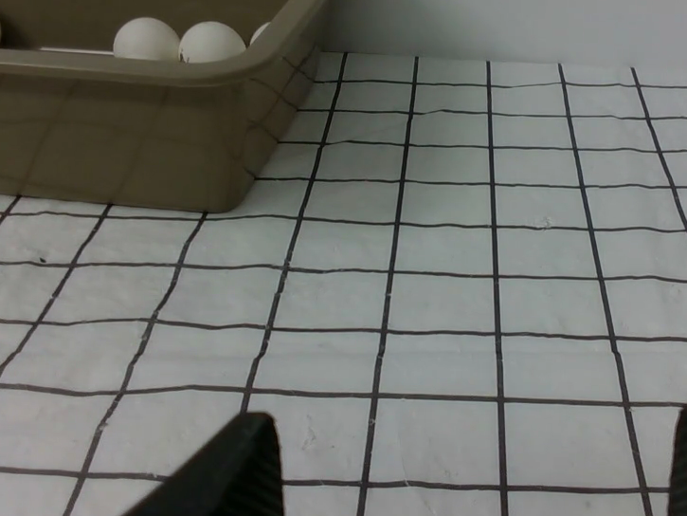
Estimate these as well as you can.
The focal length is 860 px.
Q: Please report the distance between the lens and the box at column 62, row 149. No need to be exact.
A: 42 centimetres
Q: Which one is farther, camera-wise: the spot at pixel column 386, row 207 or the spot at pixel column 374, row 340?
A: The spot at pixel column 386, row 207
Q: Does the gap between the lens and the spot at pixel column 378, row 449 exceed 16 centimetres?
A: Yes
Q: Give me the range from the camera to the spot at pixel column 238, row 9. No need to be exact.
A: 56 centimetres
